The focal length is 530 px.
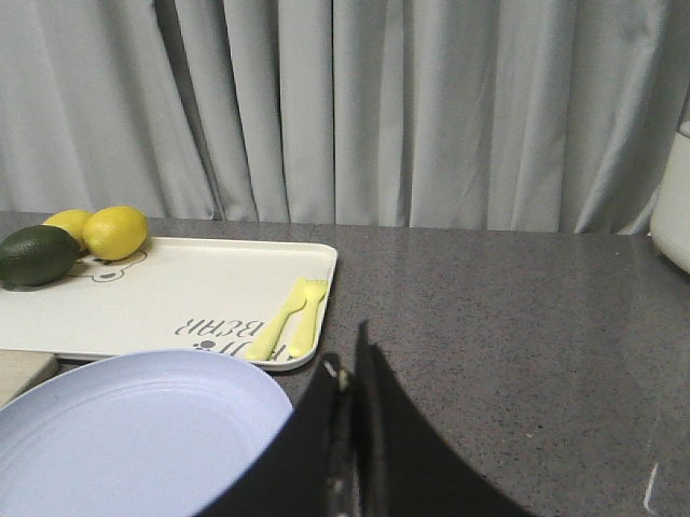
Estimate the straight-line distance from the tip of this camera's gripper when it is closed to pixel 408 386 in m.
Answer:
0.355

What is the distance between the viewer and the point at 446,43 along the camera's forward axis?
66.3 cm

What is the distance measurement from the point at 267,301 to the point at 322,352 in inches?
4.41

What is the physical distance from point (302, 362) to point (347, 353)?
0.160 feet

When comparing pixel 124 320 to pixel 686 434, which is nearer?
pixel 686 434

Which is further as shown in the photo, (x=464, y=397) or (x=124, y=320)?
(x=124, y=320)

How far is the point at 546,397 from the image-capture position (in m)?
0.443

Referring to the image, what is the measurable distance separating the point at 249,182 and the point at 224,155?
5.6cm

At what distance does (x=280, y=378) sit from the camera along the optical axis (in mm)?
467

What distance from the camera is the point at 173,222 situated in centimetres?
81.6

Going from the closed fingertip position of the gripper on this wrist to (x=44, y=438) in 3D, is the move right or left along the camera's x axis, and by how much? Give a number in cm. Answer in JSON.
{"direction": "left", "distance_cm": 22.1}

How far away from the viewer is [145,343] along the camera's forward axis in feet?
1.682

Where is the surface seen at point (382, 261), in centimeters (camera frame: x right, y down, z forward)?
(5.2, 2.0, 68.5)

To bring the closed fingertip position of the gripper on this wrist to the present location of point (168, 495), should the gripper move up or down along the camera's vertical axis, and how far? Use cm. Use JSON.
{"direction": "down", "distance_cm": 13.3}

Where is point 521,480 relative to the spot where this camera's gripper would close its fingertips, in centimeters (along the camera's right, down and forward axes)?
(12.0, 12.8, 24.9)

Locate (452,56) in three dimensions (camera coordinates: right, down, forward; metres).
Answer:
(0.140, -0.240, 0.675)

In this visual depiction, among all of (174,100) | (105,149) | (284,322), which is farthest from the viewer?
(105,149)

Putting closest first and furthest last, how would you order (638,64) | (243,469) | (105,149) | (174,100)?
(243,469) < (638,64) < (174,100) < (105,149)

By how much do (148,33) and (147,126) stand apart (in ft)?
0.445

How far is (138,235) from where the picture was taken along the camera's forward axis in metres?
0.673

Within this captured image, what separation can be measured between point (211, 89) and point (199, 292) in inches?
11.92

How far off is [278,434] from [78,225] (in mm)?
657

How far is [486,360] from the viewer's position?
0.490 metres

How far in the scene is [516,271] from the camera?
25.96 inches

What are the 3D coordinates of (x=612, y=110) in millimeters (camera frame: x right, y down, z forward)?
(357, -179, 705)

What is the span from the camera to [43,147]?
2.678 feet

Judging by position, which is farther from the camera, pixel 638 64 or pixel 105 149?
pixel 105 149
